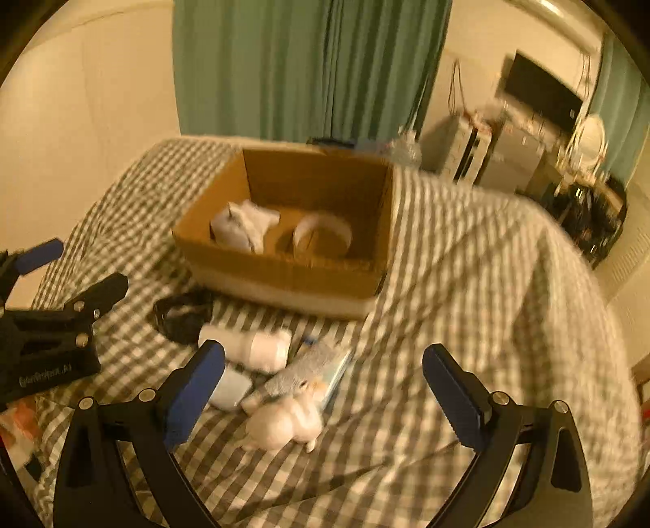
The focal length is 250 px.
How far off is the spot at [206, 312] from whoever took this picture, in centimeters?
25.5 centimeters
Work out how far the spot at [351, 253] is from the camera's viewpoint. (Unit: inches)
13.6 inches
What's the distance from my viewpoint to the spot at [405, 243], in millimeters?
355 millimeters
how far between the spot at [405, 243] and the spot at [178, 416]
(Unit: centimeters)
34.8 centimeters
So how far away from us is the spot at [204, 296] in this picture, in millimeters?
255 millimeters
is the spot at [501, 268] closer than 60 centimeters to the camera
Yes
